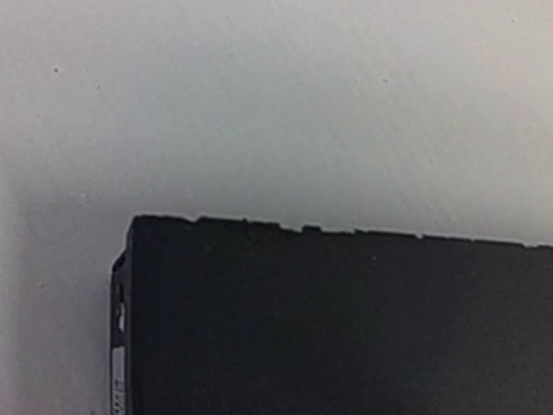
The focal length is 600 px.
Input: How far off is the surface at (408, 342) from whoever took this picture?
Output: About 0.11 meters.
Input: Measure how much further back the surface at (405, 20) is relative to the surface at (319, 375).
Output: About 0.08 meters.
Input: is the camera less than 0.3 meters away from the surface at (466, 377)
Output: Yes.
